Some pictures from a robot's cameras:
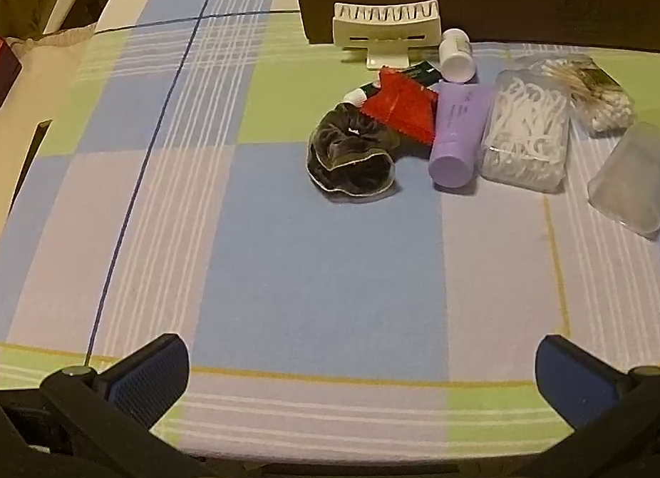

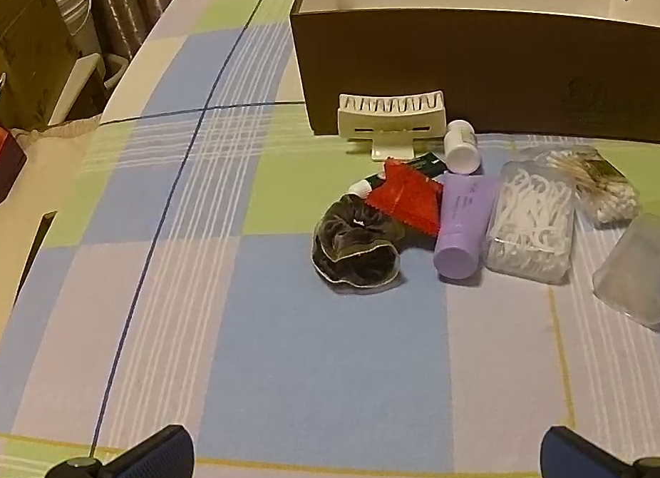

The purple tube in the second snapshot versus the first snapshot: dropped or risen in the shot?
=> dropped
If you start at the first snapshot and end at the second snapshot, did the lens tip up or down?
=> up
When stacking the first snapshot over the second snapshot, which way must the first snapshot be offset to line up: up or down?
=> down
